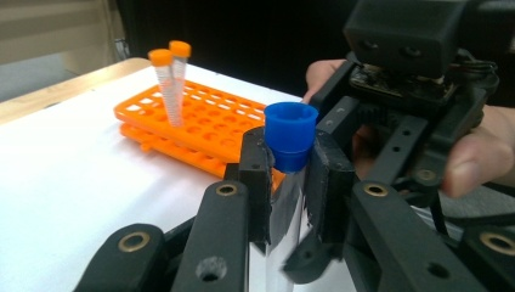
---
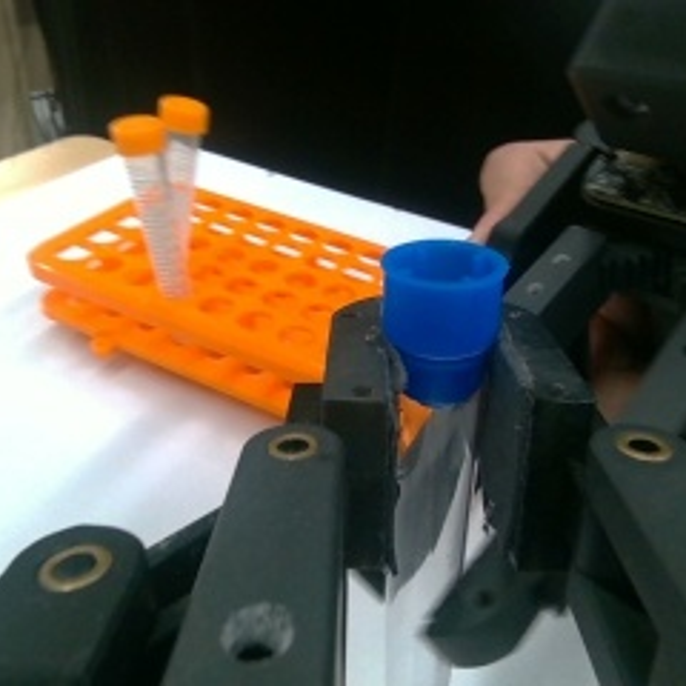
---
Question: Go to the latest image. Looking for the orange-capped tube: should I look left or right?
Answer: left

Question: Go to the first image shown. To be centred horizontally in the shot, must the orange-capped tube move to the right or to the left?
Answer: right

